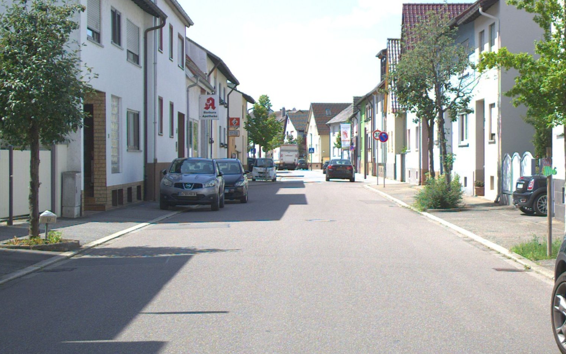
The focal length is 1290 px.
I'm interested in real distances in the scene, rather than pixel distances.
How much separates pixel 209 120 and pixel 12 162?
123ft

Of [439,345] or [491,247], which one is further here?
[491,247]

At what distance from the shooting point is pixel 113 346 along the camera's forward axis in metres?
10.7

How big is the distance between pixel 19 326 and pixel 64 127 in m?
10.4

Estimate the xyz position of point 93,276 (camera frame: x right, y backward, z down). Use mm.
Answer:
(-2510, -17128, 1305)

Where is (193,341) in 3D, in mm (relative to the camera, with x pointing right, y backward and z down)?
(-755, -10916, 1377)

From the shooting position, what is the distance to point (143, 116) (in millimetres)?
44212

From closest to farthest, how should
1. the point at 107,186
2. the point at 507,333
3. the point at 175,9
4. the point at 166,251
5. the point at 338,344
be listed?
the point at 338,344, the point at 507,333, the point at 166,251, the point at 107,186, the point at 175,9

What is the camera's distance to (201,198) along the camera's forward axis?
38.5 m

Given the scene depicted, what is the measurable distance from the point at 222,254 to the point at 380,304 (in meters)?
7.11

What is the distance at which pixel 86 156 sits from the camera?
32.4 metres

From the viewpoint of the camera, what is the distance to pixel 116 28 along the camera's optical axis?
36.0 metres

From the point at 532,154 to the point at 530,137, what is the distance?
538 millimetres

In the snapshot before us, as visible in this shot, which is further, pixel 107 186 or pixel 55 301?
pixel 107 186

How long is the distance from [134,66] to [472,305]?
26854 millimetres

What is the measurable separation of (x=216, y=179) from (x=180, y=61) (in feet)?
41.0

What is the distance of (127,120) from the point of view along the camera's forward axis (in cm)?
3866

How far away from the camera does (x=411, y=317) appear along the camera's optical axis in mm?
12538

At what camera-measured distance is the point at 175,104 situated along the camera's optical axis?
156 feet

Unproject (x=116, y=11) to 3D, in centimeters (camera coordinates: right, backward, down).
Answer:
(-464, -3601, -458)

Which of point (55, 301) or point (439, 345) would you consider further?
point (55, 301)

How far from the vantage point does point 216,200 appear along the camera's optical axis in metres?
38.5

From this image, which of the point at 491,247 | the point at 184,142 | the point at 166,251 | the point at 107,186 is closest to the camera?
the point at 166,251
